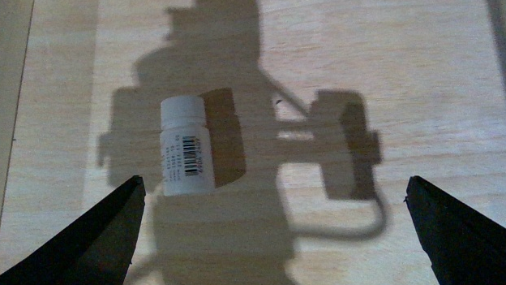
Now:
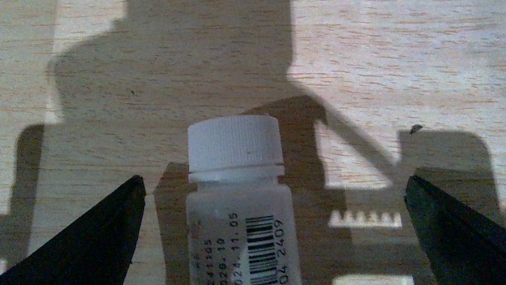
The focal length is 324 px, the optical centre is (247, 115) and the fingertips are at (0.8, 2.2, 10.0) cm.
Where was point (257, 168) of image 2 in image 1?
[188, 118]
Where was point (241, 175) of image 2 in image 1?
[181, 121]
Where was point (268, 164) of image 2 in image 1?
[194, 116]
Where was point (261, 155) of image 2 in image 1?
[190, 112]
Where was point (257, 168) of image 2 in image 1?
[188, 118]
